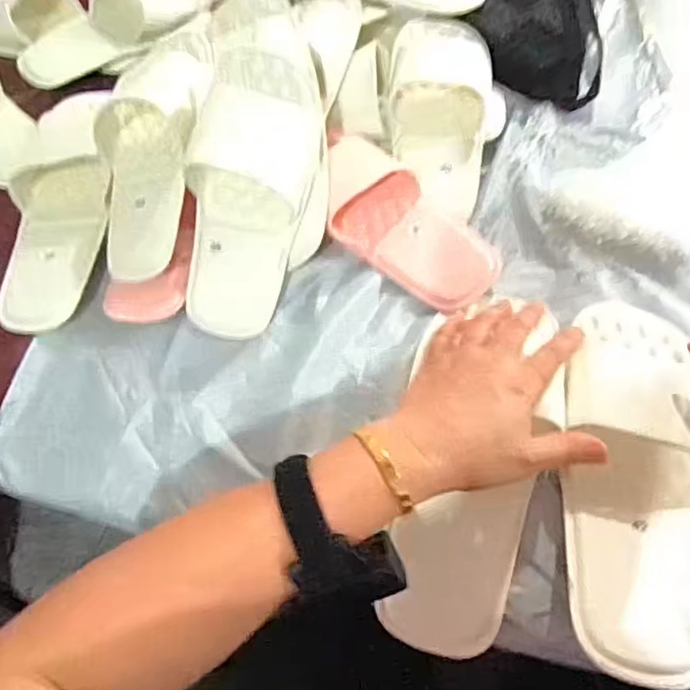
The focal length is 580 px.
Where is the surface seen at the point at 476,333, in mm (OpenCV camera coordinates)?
(88, -8, 385)

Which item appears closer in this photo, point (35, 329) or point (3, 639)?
point (3, 639)

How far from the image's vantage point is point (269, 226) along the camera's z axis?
1.598 ft

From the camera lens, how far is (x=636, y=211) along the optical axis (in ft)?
1.672

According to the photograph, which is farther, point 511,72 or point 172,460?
point 511,72

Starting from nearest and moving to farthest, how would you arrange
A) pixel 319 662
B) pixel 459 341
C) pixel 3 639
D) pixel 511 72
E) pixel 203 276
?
pixel 3 639 < pixel 459 341 < pixel 319 662 < pixel 203 276 < pixel 511 72

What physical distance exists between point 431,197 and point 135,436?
0.336 meters

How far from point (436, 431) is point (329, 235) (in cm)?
25.7

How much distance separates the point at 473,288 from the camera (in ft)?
1.607

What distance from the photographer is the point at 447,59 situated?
22.86 inches

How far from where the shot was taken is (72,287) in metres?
0.515

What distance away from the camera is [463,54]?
57.9 cm

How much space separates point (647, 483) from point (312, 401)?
255 millimetres

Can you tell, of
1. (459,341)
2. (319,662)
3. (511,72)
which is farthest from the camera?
(511,72)

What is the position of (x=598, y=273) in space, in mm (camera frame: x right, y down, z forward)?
(221, -62, 504)

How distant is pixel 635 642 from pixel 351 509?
0.207 m

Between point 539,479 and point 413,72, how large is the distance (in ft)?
1.354

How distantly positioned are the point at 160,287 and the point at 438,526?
0.302 meters

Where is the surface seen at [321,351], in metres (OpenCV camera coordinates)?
(-0.020, 0.006, 0.488)

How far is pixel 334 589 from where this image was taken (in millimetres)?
469

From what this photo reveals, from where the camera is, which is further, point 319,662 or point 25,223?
point 25,223

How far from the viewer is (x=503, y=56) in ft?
2.024

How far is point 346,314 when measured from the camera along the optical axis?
50.3 cm
